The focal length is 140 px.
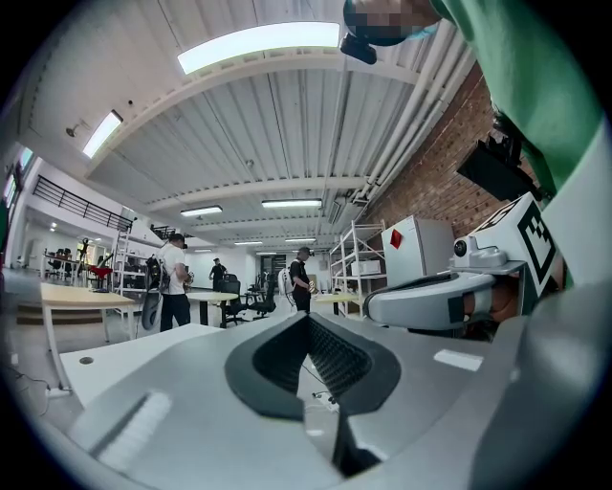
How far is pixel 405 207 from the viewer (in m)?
1.888

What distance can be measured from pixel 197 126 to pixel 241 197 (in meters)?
1.936

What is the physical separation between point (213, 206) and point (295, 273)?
2311 mm

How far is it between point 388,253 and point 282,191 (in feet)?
8.317

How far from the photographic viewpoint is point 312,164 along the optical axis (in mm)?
2307

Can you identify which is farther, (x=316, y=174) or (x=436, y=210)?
(x=316, y=174)

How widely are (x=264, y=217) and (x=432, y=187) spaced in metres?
4.194

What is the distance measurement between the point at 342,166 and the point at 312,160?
57.0 centimetres

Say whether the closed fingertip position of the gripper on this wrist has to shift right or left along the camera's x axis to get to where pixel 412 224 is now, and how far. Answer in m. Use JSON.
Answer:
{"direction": "right", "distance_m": 0.904}

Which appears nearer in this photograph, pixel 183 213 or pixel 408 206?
pixel 408 206

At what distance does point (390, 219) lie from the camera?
234.8cm

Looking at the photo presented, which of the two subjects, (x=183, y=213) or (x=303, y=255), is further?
(x=183, y=213)

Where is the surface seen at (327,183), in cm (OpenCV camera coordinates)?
(43.7, -116.3, 261.5)

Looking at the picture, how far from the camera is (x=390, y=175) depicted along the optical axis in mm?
1912

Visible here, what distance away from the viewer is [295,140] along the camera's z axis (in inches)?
70.79

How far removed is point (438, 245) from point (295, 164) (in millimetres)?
2326

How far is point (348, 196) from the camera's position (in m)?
3.253

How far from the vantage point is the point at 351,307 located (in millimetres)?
3168

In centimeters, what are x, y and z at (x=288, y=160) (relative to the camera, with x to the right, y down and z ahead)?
(-26.8, -138.4, 217.7)

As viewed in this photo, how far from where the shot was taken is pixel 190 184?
2434 millimetres

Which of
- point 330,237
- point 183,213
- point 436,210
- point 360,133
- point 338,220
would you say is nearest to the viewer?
point 436,210

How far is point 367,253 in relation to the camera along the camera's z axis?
246.0 centimetres

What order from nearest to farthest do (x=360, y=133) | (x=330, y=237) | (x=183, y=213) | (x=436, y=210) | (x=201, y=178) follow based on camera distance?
(x=436, y=210), (x=360, y=133), (x=201, y=178), (x=183, y=213), (x=330, y=237)

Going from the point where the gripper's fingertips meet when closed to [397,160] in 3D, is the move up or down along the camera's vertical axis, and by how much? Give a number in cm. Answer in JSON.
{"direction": "up", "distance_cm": 121.8}

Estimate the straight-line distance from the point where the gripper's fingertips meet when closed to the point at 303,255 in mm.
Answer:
2346

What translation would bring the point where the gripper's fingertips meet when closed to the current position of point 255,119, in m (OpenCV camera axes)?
(-0.612, -1.604, 1.297)

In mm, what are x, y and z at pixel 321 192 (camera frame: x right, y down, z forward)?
(395, -1183, 3203)
